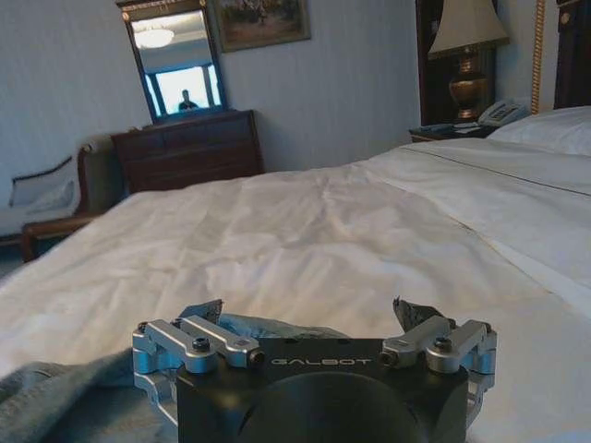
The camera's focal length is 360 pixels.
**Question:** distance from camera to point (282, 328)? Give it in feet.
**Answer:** 1.4

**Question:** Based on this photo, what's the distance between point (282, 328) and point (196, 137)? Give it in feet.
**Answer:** 8.9

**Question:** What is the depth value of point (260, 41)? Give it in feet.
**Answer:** 10.3

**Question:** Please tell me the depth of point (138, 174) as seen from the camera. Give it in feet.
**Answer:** 9.7

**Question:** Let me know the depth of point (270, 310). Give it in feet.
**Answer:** 1.9

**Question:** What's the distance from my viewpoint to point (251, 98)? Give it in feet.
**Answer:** 10.8

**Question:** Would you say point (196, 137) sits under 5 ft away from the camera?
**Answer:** no

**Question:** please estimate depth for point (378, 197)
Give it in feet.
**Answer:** 3.3

